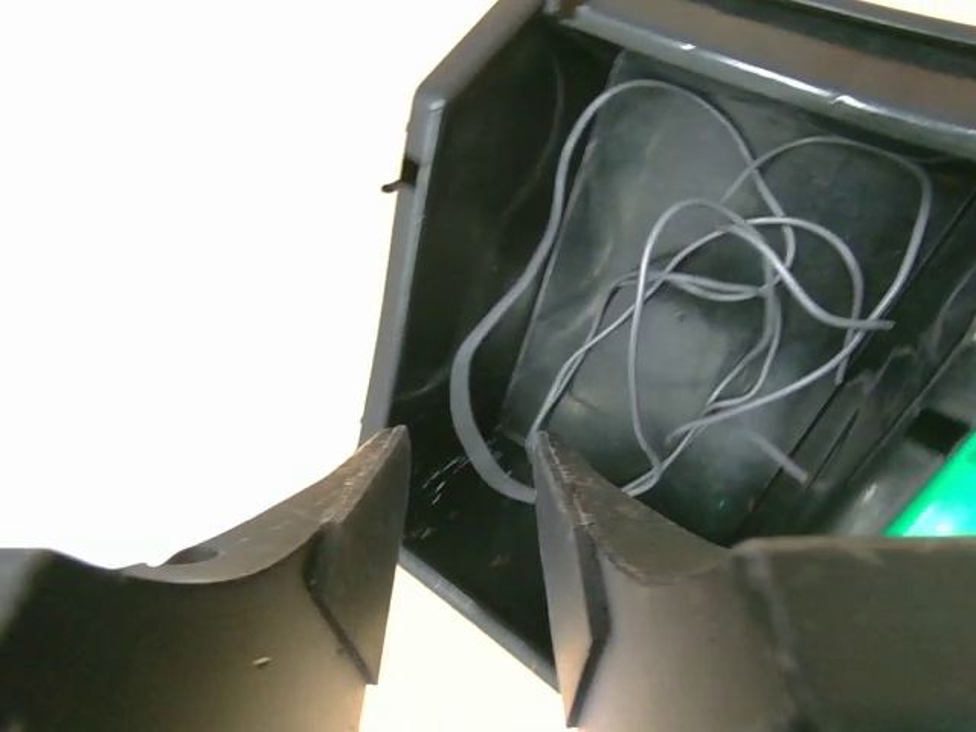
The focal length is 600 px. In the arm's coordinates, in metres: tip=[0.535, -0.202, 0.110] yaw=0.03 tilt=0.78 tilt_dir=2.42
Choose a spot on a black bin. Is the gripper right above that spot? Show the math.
Black bin: pixel (848, 69)
Spot straight below the gripper: (609, 348)
Offset right in the picture ≈ 0.063 m
Offset up in the picture ≈ 0.082 m
Picture right, in the arm's axes = (cos(yaw), sin(yaw)) = (cos(0.03), sin(0.03)) = (1.000, 0.030)
Picture up, in the arm's axes = (-sin(yaw), cos(yaw)) = (-0.030, 1.000)
Move = offset right × picture right + offset up × picture up = 0.063 × (1.000, 0.030) + 0.082 × (-0.030, 1.000) = (0.061, 0.084) m
Goal = tip + move = (0.535, -0.202) + (0.061, 0.084) = (0.596, -0.118) m
Length of the move = √(0.061² + 0.084²) = 0.104 m
Lined up (within 0.02 m)? 0.104 ≥ 0.02, so no
